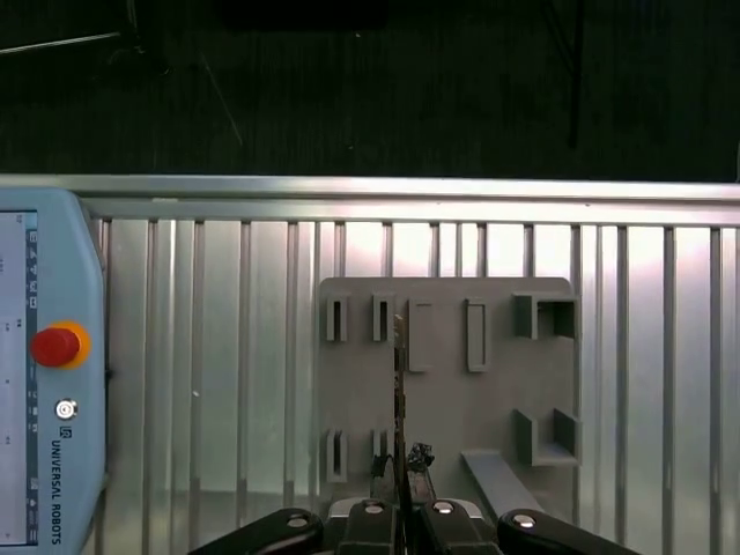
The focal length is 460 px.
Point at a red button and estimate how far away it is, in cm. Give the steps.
Pixel: (54, 346)
Edge pixels: (55, 328), (55, 367)
Size in the image = 367 - 328 = 39 px
True size ≈ 2.8 cm
Depth = focal length * true size / size in the image = 460 * 2.8 / 39 = 33.0 cm
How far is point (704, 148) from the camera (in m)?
1.20
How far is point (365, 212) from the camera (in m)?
0.38
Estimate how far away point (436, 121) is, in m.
1.19
